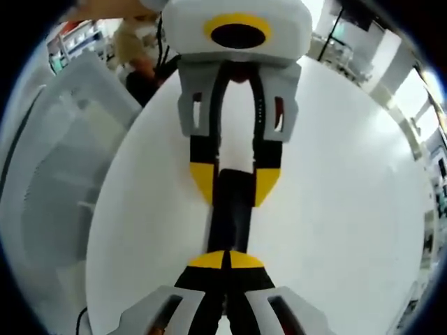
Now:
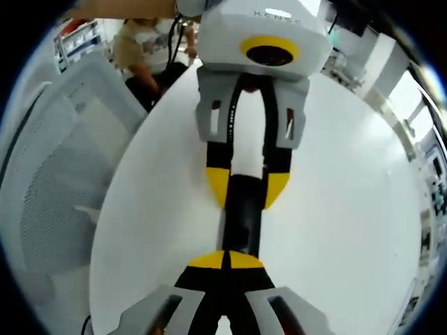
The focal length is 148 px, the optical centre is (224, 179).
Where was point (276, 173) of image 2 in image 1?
[265, 168]
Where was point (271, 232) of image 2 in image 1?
[261, 230]
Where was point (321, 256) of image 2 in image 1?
[315, 256]
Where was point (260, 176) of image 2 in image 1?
[250, 172]
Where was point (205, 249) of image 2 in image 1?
[194, 247]
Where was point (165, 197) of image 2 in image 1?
[155, 195]
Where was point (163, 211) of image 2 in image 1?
[153, 208]
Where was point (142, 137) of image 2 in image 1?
[134, 135]
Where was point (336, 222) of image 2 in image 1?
[332, 222]
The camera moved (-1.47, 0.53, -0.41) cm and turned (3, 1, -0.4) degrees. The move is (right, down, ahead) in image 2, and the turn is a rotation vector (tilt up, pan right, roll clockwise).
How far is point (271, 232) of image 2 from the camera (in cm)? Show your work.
Same point in image 1: (261, 230)
Lens distortion: too large to triangulate
Depth ≈ 15.2 cm
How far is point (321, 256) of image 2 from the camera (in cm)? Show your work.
Same point in image 1: (315, 256)
Lens distortion: too large to triangulate
Depth ≈ 14.1 cm
